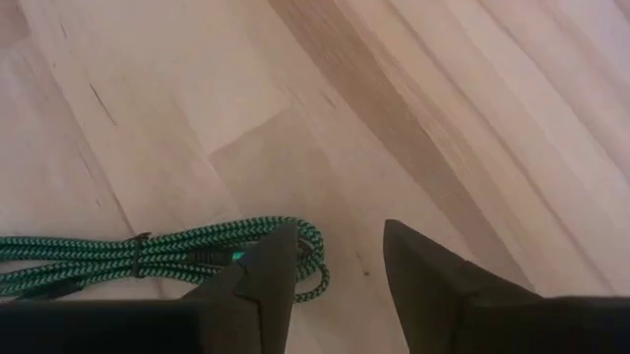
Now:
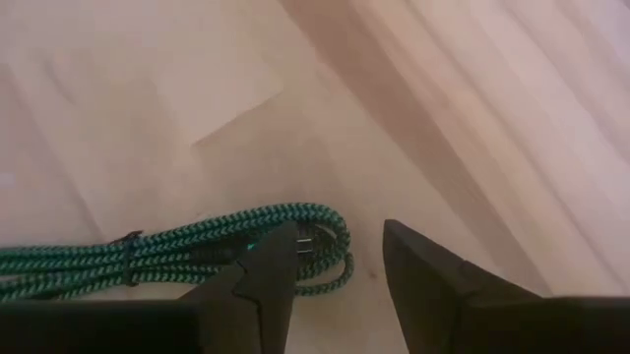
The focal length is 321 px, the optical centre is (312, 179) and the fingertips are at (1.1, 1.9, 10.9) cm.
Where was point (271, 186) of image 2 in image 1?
[276, 192]
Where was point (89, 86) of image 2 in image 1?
[126, 102]
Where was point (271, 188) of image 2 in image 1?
[276, 193]
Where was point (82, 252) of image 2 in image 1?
[101, 246]
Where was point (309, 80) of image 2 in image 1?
[313, 98]
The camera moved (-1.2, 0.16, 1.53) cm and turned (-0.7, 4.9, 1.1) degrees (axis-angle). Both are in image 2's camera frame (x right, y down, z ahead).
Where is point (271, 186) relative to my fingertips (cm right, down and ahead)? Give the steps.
In image 1: (276, 192)
Lens distortion: small
Corrected for the turn = (276, 192) rotated by (0.7, -4.9, -1.1) degrees = (248, 189)
Disparity in x = 248 - 271 = -23 px
Pixels from centre = 248 - 312 = -64 px
Depth = (focal length × move right - pixels from centre × move ahead) / disparity = (321 × (-1.2) - (-64) × 1.53) / (-23) = (-385.2 - (-97.92)) / (-23) = -287.28 / (-23) = 12.5 cm
Right of the camera = (x - centre x) × depth / focal length = (271 - 312) × 12.5 / 321 = -1.6 cm
Down from the camera = (y - centre y) × depth / focal length = (186 - 179) × 12.5 / 321 = 0.3 cm
Offset = (right, down, depth) - fingertips = (-1.6, 0.3, 12.5) - (1.1, 1.9, 10.9) = (-2.7, -1.6, 1.6) cm
If I closed now, would that point be between the fingertips? no
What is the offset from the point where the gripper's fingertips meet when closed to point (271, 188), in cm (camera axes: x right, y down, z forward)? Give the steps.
In image 1: (276, 193)
Lens distortion: small
Corrected for the turn = (276, 193) rotated by (0.7, -4.9, -1.1) degrees = (248, 190)
Disparity in x = 248 - 271 = -23 px
Pixels from centre = 248 - 312 = -64 px
Depth = (focal length × move right - pixels from centre × move ahead) / disparity = (321 × (-1.2) - (-64) × 1.53) / (-23) = (-385.2 - (-97.92)) / (-23) = -287.28 / (-23) = 12.5 cm
Right of the camera = (x - centre x) × depth / focal length = (271 - 312) × 12.5 / 321 = -1.6 cm
Down from the camera = (y - centre y) × depth / focal length = (188 - 179) × 12.5 / 321 = 0.4 cm
Offset = (right, down, depth) - fingertips = (-1.6, 0.4, 12.5) - (1.1, 1.9, 10.9) = (-2.7, -1.5, 1.6) cm
If I closed now, would that point be between the fingertips? no
